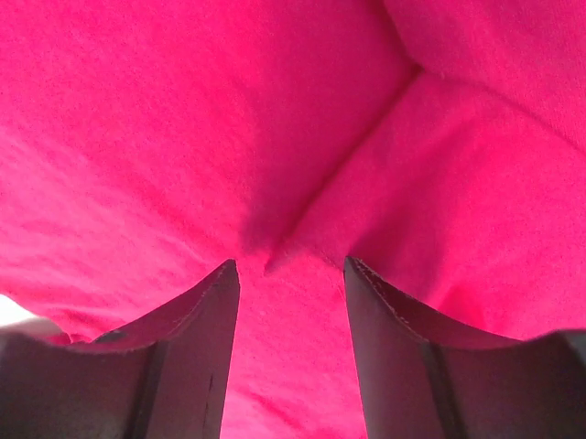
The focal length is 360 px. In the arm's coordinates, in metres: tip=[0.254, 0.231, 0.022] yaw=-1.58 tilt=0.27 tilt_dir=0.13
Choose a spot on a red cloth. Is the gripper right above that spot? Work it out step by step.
Red cloth: pixel (181, 136)
Going straight down, the gripper lands at: (291, 260)
Gap right in the picture ≈ -0.038 m
Gap up in the picture ≈ 0.055 m
Picture right, in the arm's axes = (cos(yaw), sin(yaw)) = (cos(-1.58), sin(-1.58)) = (-0.009, -1.000)
Picture up, in the arm's axes = (-sin(yaw), cos(yaw)) = (1.000, -0.009)
Move = gap right × picture right + gap up × picture up = -0.038 × (-0.009, -1.000) + 0.055 × (1.000, -0.009) = (0.055, 0.038) m
Target = tip + move = (0.254, 0.231) + (0.055, 0.038) = (0.309, 0.269) m
Distance to move = √(0.055² + 0.038²) = 0.067 m
Lined up (within 0.02 m)? 0.067 ≥ 0.02, so no
